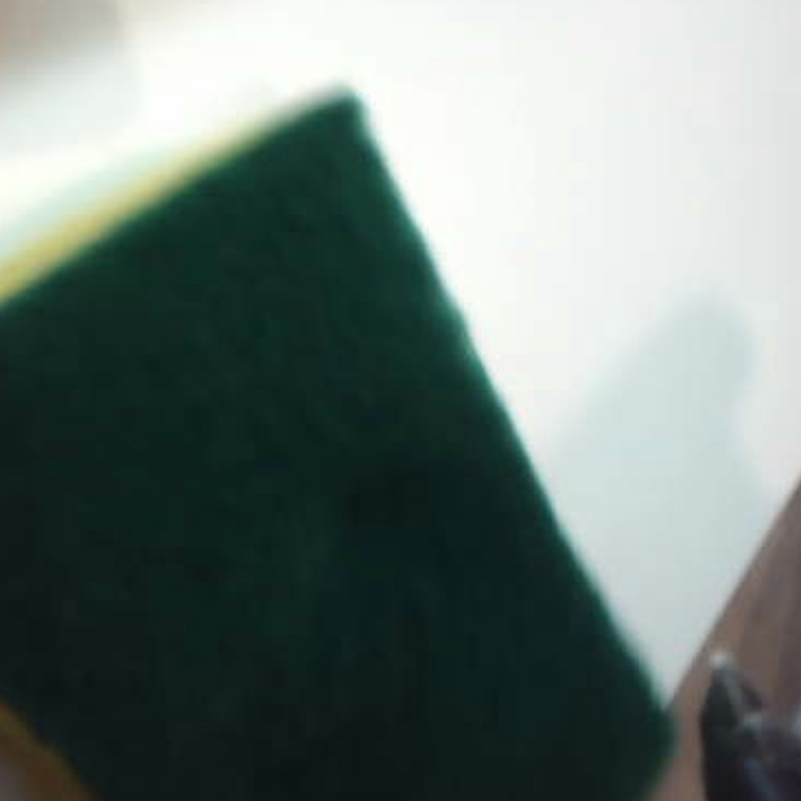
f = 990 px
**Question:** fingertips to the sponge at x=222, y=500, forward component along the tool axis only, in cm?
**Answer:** approx. 3 cm

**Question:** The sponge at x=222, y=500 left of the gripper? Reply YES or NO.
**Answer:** YES

